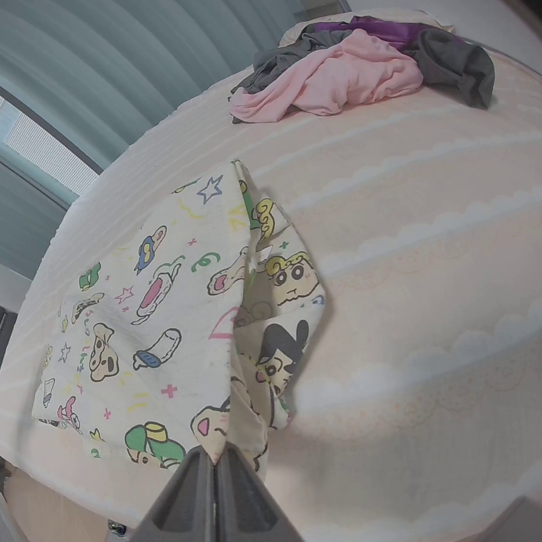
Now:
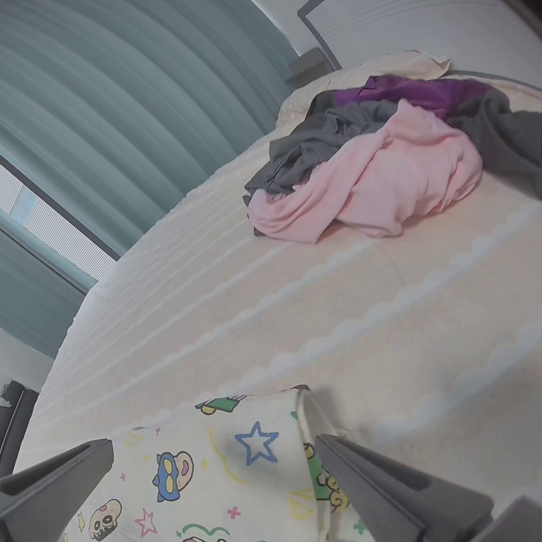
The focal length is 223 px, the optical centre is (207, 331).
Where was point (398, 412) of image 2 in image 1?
[312, 189]
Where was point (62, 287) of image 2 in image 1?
[44, 204]
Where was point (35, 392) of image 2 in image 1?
[16, 310]
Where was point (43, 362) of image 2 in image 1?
[23, 282]
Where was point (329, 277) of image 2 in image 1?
[280, 137]
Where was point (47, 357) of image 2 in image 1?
[26, 277]
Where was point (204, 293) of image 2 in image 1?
[185, 164]
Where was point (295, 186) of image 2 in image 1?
[269, 86]
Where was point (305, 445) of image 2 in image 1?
[240, 181]
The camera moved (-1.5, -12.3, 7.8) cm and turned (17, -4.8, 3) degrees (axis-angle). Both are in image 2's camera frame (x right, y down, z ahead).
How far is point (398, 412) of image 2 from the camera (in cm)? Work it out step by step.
Match in image 1: (312, 189)
Lens distortion: too large to triangulate
Depth ≈ 10.3 cm
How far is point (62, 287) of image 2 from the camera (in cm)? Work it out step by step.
Match in image 1: (44, 204)
Lens distortion: too large to triangulate
Depth ≈ 165.0 cm
